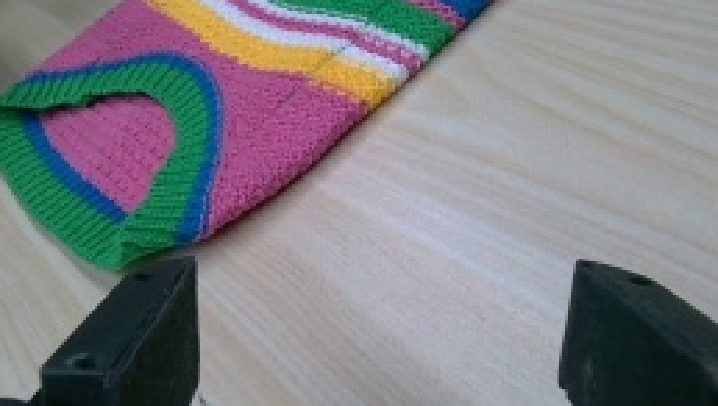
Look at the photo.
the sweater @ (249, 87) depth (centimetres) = 22.6
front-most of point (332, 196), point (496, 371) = point (496, 371)
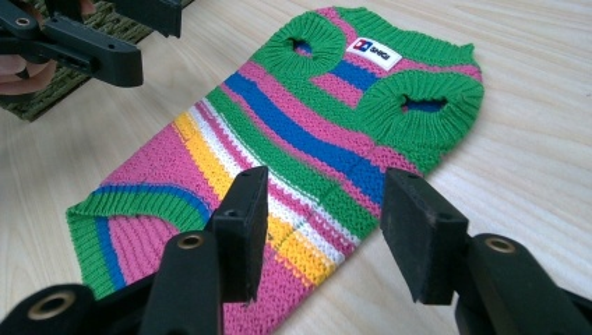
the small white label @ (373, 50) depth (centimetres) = 19.7
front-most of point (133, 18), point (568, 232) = point (568, 232)
